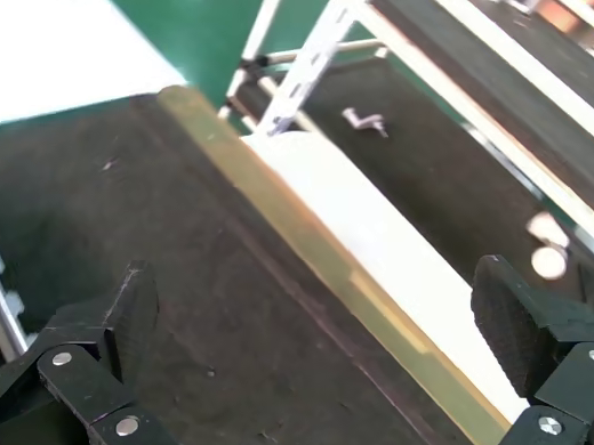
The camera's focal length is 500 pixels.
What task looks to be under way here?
Unclear; the gripper appears to be holding nothing
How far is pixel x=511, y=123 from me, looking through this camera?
The camera is 820 mm from pixel x=511, y=123.
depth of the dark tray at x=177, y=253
About 306 mm.
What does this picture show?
It shows a blurry, tilted view past a black gripper of a dark surface with a yellowish-brown edge, next to a metal frame with dark shelves.
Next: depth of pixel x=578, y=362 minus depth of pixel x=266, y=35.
Looks like -1007 mm.
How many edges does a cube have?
Twelve edges
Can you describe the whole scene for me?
Two black gripper fingers reach in from the lower corners over a dark, worn surface with a yellowish-brown strip along its edge. Beyond the strip are a bright white area and a metal frame with dark shelf-like surfaces, where a few small pale objects lie. A green floor or background shows near the top, and the image is rather blurry.
